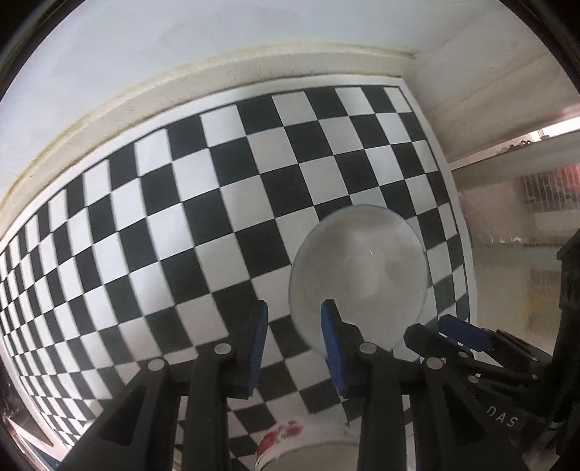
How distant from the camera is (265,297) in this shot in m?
0.19

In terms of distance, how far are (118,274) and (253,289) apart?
135mm

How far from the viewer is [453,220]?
232mm

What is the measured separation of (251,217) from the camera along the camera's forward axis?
0.621 feet

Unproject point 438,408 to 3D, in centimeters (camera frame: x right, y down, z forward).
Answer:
(4.5, 5.1, 4.0)

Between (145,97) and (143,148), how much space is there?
0.176ft

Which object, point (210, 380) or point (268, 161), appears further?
point (268, 161)

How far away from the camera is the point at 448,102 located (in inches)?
8.85

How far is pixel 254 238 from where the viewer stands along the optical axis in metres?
0.19

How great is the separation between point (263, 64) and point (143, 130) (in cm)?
13.8

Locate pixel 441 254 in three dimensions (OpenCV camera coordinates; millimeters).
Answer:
(182, 21, 224)

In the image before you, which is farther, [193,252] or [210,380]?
[193,252]

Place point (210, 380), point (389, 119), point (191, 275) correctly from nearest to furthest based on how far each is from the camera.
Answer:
point (210, 380), point (191, 275), point (389, 119)

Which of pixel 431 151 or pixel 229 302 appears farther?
pixel 431 151

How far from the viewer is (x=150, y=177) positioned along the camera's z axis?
17.5 centimetres

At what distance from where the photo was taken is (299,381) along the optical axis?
18.6 cm

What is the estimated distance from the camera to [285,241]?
193 mm

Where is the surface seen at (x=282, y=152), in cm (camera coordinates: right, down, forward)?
(-0.7, -7.7, 19.7)

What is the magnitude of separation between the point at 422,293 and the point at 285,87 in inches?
9.24

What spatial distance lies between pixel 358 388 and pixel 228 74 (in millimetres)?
259

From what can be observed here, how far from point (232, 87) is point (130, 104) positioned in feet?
0.36

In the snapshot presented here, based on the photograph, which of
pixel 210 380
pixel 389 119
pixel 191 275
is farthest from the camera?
pixel 389 119

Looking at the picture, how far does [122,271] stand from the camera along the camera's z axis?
0.17 meters
